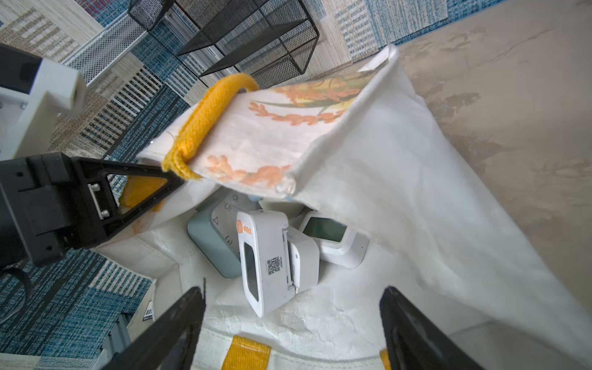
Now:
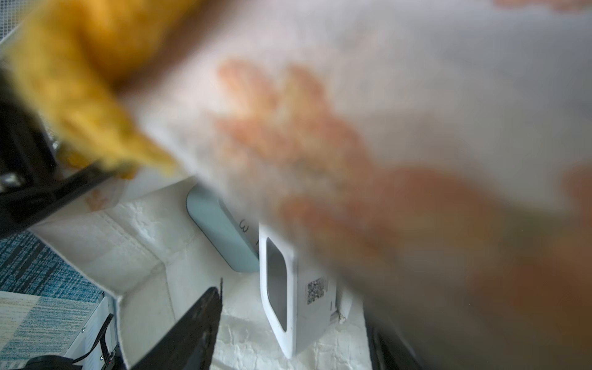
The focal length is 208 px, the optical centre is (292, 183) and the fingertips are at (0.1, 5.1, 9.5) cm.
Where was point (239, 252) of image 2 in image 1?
[226, 258]
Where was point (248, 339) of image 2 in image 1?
[235, 314]
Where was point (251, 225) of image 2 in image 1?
[233, 240]
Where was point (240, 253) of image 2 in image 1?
[226, 258]
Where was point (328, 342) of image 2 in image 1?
[291, 309]
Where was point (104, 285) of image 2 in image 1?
[144, 275]
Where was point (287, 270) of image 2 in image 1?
[254, 254]
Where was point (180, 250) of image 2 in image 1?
[187, 257]
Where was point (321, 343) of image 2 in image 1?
[285, 310]
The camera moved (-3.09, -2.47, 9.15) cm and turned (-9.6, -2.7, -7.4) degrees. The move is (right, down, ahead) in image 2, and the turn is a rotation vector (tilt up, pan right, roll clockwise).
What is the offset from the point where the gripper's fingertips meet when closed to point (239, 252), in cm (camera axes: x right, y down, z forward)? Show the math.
Match in image 1: (226, 258)
Lens distortion: small
Corrected for the turn = (226, 258) rotated by (9.6, 2.7, 7.4) degrees = (233, 212)
Parallax in y = 212 - 252 = -40 px
Pixels from centre = 212 - 183 = 29 px
Depth = (focal length * move down - pixels from centre * move ahead) / parallax = (208 * (-2.47) - 29 * 9.15) / (-40) = (-513.76 - 265.35) / (-40) = -779.11 / (-40) = 19.5 cm
Right of the camera ~ -5.0 cm
Down from the camera ~ 6.0 cm
From the fingertips = (right, down, depth) - fingertips = (-5.0, 6.0, 19.5) - (0.1, 5.1, 9.5) = (-5.1, 0.9, 10.0) cm
Between the fingers? no
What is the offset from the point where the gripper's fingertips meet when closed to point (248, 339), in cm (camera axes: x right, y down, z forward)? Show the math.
Match in image 1: (235, 314)
Lens distortion: small
Corrected for the turn = (235, 314) rotated by (9.6, 2.7, 7.4) degrees = (237, 262)
Parallax in y = 262 - 339 = -77 px
Pixels from centre = 262 - 183 = 79 px
Depth = (focal length * move down - pixels from centre * move ahead) / parallax = (208 * (-2.47) - 79 * 9.15) / (-77) = (-513.76 - 722.85) / (-77) = -1236.61 / (-77) = 16.1 cm
Right of the camera ~ -3.4 cm
Down from the camera ~ 11.3 cm
From the fingertips = (right, down, depth) - fingertips = (-3.4, 11.3, 16.1) - (0.1, 5.1, 9.5) = (-3.5, 6.2, 6.6) cm
Between the fingers? no
